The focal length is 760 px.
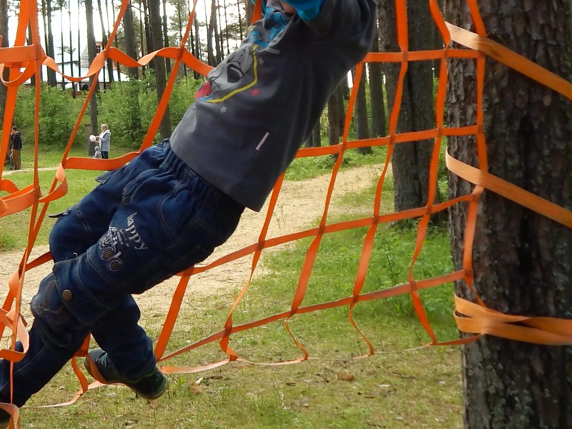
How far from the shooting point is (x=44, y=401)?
14.2 feet

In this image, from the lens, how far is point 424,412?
393 centimetres

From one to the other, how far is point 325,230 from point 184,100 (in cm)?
1777

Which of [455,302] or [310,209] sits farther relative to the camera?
[310,209]

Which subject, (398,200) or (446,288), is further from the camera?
(398,200)

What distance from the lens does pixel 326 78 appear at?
73.8 inches

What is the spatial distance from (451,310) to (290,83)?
345 centimetres

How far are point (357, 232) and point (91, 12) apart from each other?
20914 millimetres

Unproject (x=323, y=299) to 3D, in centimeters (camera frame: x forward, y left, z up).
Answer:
(565, -24, -59)

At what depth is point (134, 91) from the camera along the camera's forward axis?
22.4 metres

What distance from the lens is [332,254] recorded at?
7141 millimetres

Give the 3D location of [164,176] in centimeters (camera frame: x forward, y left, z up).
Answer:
(185, 30, 9)

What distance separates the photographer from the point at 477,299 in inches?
98.6

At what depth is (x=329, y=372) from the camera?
4471 mm

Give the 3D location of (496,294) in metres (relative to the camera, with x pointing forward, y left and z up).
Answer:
(2.47, -0.61, -0.23)

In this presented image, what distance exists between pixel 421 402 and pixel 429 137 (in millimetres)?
1901

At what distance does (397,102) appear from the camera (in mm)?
2783

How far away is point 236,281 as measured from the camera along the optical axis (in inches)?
273

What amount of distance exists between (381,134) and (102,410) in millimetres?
12560

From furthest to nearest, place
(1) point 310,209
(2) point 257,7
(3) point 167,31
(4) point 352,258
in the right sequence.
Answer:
(3) point 167,31 → (1) point 310,209 → (4) point 352,258 → (2) point 257,7

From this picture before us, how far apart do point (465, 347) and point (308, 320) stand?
2.82 m

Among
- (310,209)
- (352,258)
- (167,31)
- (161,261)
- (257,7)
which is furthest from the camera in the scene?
(167,31)

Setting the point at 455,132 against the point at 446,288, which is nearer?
the point at 455,132
